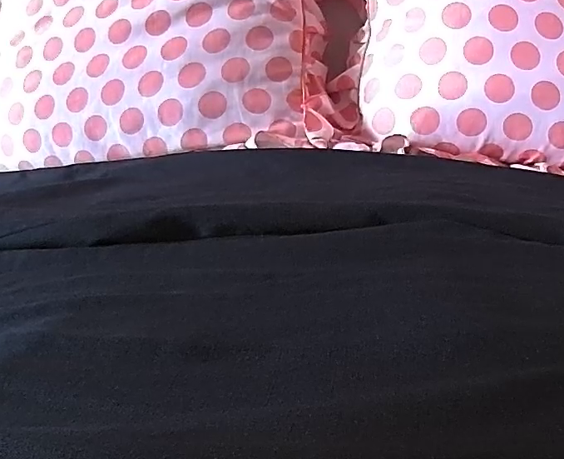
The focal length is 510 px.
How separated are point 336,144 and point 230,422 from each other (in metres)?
0.373

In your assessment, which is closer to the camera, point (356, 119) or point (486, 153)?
point (486, 153)

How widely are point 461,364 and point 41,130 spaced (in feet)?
1.743

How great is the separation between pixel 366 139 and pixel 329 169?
0.153 meters

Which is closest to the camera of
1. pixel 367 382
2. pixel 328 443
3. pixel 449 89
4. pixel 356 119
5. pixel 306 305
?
pixel 328 443

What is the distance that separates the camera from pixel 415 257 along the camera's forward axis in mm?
219

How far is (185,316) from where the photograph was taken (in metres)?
0.190

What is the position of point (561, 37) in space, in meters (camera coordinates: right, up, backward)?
(0.248, 0.194, -0.409)

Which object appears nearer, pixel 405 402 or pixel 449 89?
pixel 405 402

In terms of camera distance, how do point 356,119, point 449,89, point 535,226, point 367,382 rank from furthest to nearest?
1. point 356,119
2. point 449,89
3. point 535,226
4. point 367,382

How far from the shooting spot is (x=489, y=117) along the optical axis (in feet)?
1.459

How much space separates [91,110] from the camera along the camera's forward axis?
52.0cm

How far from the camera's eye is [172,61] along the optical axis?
504 millimetres

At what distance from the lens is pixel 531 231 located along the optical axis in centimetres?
25.0

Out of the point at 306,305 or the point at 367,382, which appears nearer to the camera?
the point at 367,382

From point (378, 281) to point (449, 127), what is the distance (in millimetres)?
305

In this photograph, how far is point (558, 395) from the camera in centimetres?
12.5

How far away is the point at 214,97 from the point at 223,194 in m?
0.232

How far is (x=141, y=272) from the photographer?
23.3 centimetres

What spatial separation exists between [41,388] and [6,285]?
120 mm

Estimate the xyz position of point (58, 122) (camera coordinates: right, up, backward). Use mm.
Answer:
(-246, 129, -527)

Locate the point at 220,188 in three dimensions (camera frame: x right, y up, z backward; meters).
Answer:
(-0.039, 0.026, -0.324)

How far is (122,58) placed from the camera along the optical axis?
512 mm
